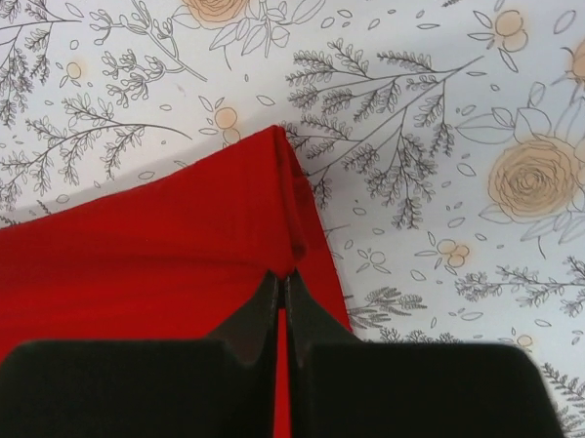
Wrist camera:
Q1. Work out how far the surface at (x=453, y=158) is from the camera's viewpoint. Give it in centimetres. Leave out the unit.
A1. 19.0

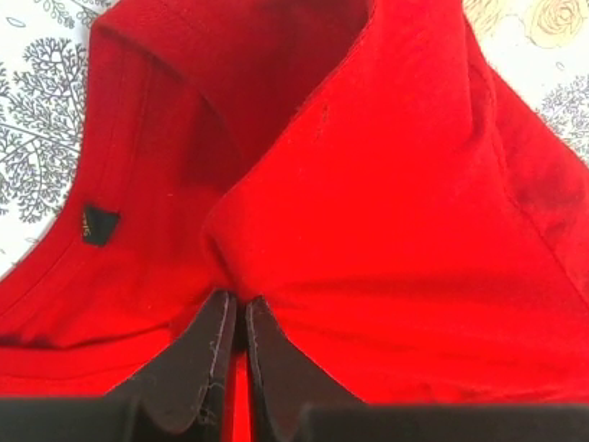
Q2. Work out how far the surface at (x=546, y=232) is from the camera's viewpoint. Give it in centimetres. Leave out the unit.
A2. 26.4

